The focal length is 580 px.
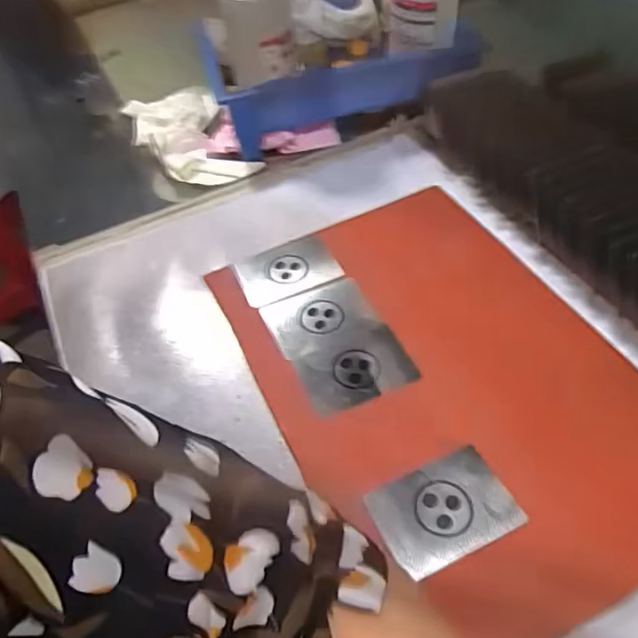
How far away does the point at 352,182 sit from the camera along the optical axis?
642mm

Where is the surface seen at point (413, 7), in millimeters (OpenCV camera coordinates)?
(102, -334, 625)

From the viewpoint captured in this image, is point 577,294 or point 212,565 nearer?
point 212,565

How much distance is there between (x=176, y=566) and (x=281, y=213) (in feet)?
1.459

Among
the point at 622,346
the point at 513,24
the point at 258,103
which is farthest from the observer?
the point at 513,24

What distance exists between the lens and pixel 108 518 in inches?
8.46

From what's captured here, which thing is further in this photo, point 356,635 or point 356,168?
point 356,168

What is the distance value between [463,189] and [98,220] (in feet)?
1.320

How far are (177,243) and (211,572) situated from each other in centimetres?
41.5

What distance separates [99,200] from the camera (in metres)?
0.676

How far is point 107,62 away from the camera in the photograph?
0.920 meters

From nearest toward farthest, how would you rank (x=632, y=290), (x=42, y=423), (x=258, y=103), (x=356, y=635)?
(x=42, y=423) < (x=356, y=635) < (x=632, y=290) < (x=258, y=103)

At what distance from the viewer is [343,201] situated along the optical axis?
0.623 metres

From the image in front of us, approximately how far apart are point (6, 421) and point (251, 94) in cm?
50.9

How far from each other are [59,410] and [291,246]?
1.236 ft

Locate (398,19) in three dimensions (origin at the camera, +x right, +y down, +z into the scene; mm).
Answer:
(88, -330, 643)

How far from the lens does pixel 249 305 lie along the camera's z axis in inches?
20.45

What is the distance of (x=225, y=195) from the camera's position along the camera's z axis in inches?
25.52

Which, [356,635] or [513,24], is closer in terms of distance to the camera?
[356,635]

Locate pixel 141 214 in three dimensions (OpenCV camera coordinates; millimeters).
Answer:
(-198, -117, 650)

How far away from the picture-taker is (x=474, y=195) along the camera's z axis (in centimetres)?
61.4

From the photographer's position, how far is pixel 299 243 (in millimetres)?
574

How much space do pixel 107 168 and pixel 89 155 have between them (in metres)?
0.047
